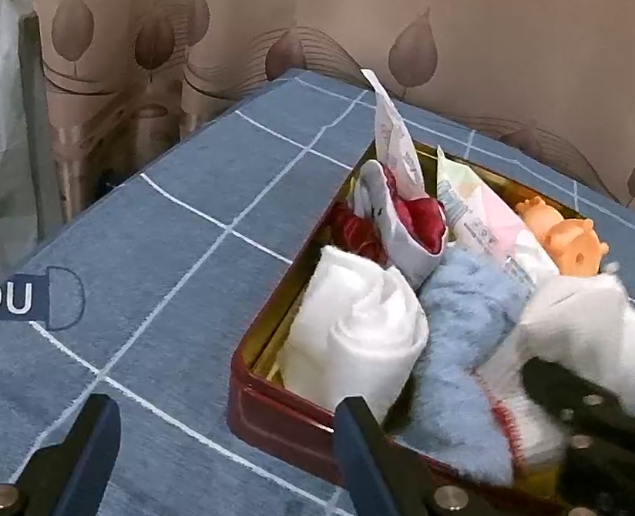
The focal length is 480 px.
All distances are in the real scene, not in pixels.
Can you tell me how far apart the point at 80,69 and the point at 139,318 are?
390 millimetres

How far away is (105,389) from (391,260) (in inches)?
5.65

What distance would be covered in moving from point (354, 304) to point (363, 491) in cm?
8.2

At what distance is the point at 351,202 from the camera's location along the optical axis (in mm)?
264

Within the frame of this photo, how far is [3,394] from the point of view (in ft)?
0.59

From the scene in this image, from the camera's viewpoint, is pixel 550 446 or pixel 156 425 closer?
pixel 550 446

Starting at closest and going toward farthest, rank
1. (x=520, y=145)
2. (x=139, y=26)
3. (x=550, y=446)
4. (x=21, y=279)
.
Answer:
1. (x=550, y=446)
2. (x=21, y=279)
3. (x=520, y=145)
4. (x=139, y=26)

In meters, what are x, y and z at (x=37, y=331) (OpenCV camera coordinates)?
(-0.141, 0.038, 0.209)

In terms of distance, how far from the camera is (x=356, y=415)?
0.11 meters

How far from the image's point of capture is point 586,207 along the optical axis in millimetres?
419

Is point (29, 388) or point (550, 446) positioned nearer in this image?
point (550, 446)

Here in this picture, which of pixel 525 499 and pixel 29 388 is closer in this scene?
pixel 525 499

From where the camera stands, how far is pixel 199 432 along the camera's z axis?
0.648ft

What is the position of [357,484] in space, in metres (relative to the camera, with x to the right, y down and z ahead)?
(0.010, 0.049, 0.094)

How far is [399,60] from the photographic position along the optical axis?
1.528ft

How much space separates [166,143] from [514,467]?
2.080ft

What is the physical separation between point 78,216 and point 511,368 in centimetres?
25.2

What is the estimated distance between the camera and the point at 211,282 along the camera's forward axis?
10.34 inches

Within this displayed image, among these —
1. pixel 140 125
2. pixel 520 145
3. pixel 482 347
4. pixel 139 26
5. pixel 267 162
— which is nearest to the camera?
pixel 482 347

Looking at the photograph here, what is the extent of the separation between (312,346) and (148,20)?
54.6cm

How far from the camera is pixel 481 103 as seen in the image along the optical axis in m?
0.46

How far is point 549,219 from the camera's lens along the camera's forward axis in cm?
28.1

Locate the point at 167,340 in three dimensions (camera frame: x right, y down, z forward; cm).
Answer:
(-7.5, 4.2, 22.9)
